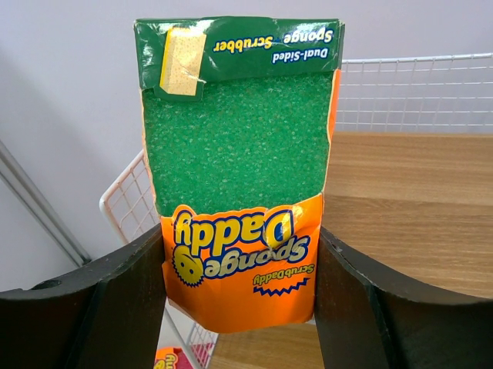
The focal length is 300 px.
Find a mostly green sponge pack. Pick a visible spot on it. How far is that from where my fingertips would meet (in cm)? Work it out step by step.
Where the fingertips would meet: pixel (238, 228), depth ~ 14.9 cm
Mostly green sponge pack: pixel (240, 90), depth ~ 10.1 cm
Forward = object depth - fingertip depth = 10.1 - 14.9 = -4.8 cm
Right of the fingertips ~ 0.2 cm
Down from the fingertips ~ -5.3 cm
Straight-line distance = sqrt(forward**2 + right**2 + down**2) = sqrt((-4.8)**2 + 0.2**2 + (-5.3)**2) = 7.2 cm
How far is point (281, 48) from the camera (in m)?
0.098
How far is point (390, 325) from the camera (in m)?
0.062
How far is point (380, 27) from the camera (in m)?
0.295
